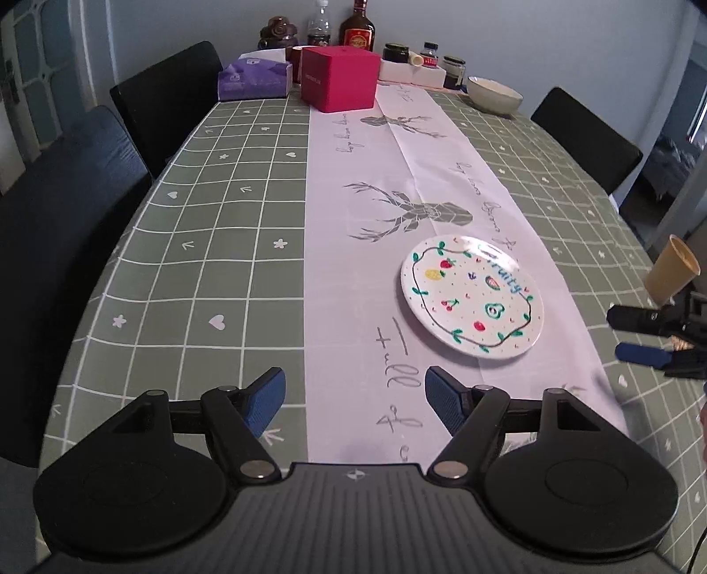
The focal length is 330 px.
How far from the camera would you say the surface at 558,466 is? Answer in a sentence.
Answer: The z-distance from the camera to the surface at 558,466 is 2.0 in.
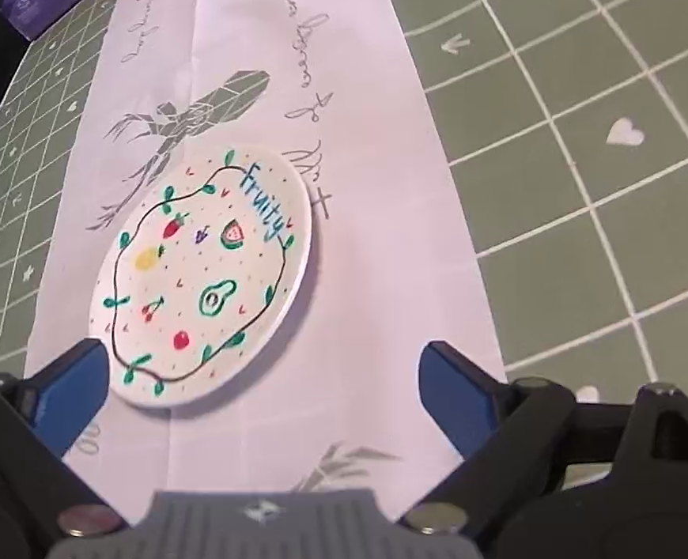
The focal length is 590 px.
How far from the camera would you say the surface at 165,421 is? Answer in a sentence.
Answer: The z-distance from the camera to the surface at 165,421 is 10.4 in.
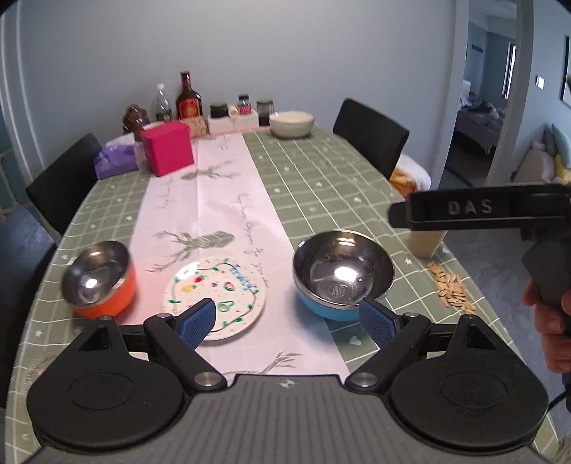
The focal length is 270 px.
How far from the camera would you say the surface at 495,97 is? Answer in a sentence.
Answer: The z-distance from the camera to the surface at 495,97 is 131.3 in.
